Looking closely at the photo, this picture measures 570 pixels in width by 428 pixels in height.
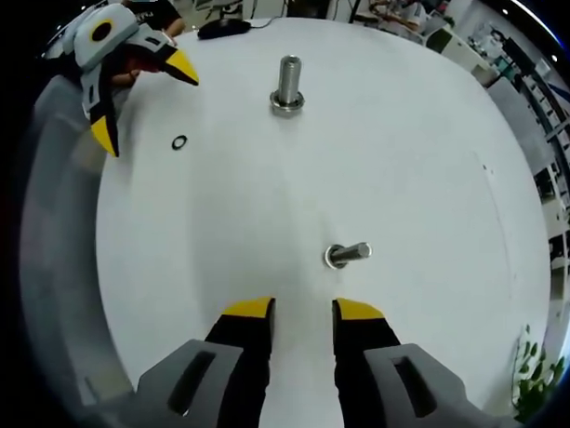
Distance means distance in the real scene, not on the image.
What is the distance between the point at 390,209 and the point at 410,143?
103 mm

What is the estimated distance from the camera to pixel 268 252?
0.506ft

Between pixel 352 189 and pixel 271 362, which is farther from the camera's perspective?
pixel 352 189

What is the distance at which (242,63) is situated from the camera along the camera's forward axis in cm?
22.4

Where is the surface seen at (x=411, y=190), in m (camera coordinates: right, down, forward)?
(0.134, -0.026, 0.178)

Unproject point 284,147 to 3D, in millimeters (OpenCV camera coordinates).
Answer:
(-1, -64, 182)

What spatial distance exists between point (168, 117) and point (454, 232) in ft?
1.212

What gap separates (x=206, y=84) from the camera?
208 millimetres

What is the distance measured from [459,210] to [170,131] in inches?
14.30

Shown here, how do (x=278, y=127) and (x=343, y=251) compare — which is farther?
(x=278, y=127)

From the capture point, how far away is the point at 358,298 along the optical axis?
0.481ft

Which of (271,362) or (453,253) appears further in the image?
(453,253)

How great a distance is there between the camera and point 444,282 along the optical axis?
0.497 ft

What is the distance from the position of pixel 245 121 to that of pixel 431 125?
0.267 meters

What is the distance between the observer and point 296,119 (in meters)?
0.193

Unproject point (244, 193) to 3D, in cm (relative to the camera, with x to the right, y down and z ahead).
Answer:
(-3.5, -1.7, 16.7)

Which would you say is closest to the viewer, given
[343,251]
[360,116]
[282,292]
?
[343,251]

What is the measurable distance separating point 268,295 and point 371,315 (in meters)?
0.088

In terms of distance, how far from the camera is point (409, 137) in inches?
7.89

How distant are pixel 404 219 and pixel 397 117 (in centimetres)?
14.4

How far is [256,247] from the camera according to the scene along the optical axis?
15.5 centimetres

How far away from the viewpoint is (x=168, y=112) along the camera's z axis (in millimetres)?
192

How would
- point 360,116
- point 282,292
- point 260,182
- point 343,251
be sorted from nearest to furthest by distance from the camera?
point 343,251 < point 282,292 < point 260,182 < point 360,116
